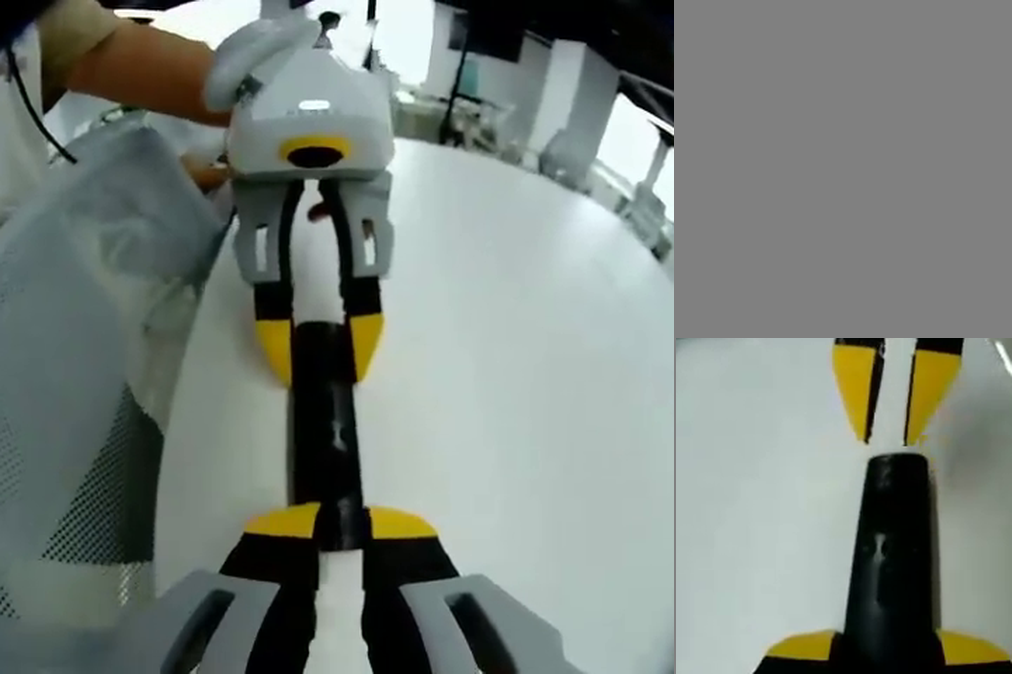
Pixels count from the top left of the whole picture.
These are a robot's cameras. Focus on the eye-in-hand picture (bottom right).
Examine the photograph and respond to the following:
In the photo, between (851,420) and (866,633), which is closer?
(866,633)

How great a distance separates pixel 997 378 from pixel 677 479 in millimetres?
316

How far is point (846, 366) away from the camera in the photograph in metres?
0.130

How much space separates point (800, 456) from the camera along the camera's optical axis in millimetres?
215

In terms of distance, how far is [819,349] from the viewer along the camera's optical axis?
0.335 meters

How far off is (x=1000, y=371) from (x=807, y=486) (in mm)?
238

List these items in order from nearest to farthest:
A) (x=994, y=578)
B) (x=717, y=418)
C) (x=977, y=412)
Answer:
(x=994, y=578)
(x=977, y=412)
(x=717, y=418)

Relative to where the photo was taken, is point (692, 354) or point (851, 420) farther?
point (692, 354)

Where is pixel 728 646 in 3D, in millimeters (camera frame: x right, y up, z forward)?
(-63, -74, 137)

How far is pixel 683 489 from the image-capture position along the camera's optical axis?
0.214 m

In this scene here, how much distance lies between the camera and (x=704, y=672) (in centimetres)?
12.9

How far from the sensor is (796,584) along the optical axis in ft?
0.508

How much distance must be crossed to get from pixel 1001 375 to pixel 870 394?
8.24 inches

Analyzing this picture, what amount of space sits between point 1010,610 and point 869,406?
12.4 cm

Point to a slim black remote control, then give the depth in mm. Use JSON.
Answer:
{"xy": [883, 583], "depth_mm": 124}

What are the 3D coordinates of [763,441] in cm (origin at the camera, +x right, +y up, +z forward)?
(-6.6, 5.1, 23.3)

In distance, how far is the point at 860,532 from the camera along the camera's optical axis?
0.483ft

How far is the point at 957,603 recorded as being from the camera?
135 millimetres
